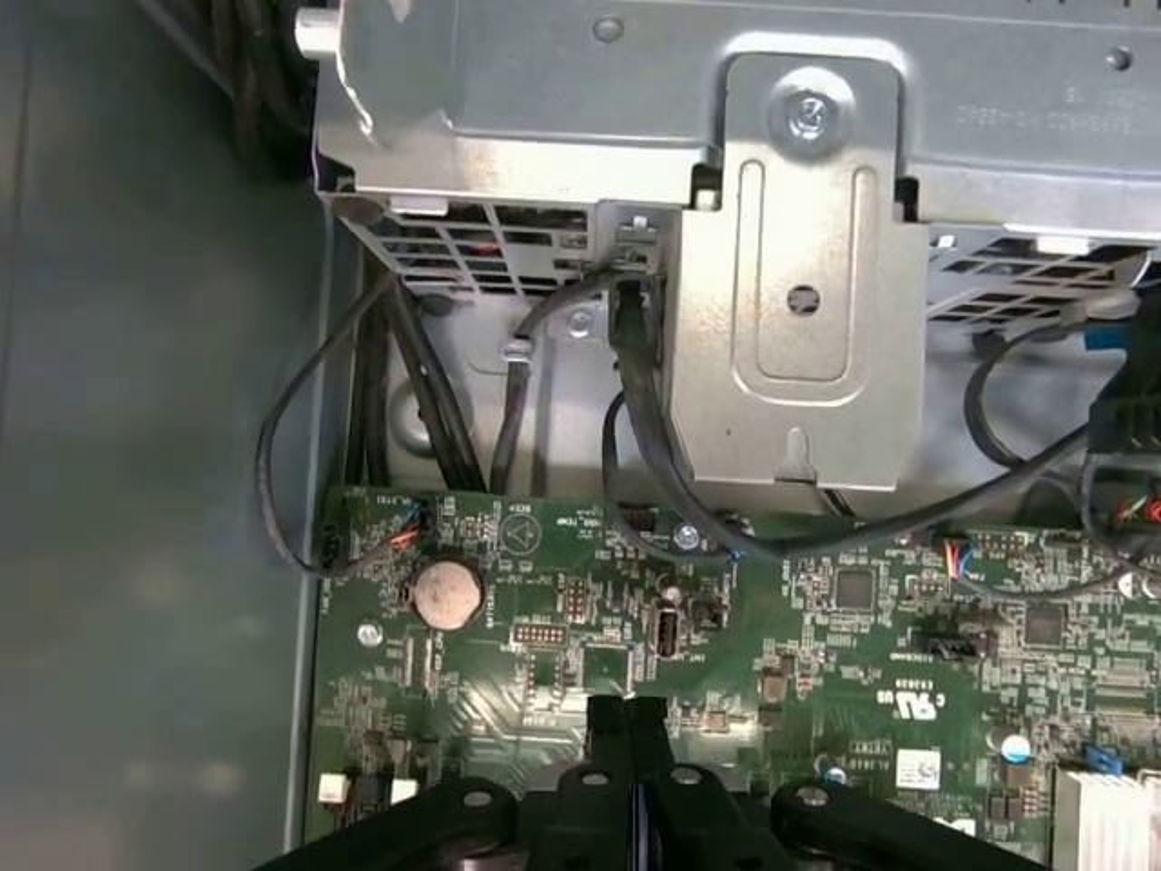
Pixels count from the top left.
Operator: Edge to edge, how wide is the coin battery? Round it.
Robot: about 0.02 meters
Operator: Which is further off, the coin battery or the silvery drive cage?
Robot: the coin battery
